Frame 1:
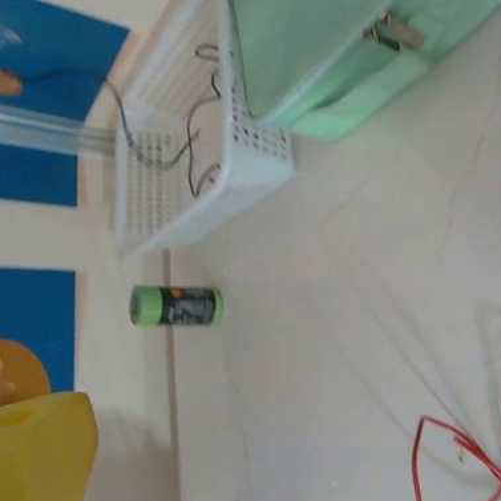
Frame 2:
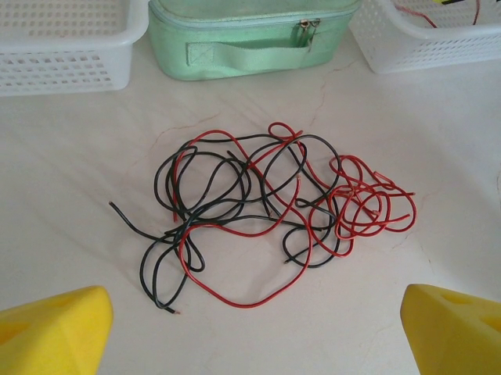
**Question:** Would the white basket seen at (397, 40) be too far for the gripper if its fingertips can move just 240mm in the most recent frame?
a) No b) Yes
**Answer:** b)

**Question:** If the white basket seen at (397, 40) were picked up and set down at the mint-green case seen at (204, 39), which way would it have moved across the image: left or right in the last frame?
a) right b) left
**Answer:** b)

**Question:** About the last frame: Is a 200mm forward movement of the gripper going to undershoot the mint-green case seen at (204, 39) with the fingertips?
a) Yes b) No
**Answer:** a)

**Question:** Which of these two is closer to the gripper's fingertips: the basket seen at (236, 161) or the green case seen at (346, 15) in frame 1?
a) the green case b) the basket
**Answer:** a)

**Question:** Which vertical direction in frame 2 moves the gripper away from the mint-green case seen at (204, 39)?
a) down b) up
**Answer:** a)

